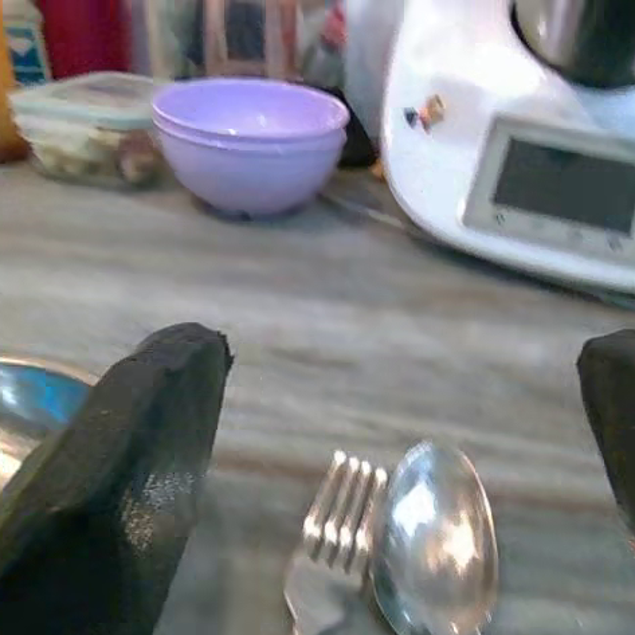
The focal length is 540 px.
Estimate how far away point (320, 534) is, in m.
0.18
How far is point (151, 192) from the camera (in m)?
0.43
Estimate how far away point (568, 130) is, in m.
0.37
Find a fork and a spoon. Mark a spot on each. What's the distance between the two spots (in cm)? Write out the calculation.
Fork: pixel (326, 571), depth ~ 17.5 cm
Spoon: pixel (434, 567), depth ~ 18.0 cm
Difference across the image ~ 3.6 cm
Depth difference = 18.0 - 17.5 = 0.5 cm
Straight-line distance = sqrt(difference across the image**2 + depth difference**2) = sqrt(3.6**2 + 0.5**2) = 3.6 cm
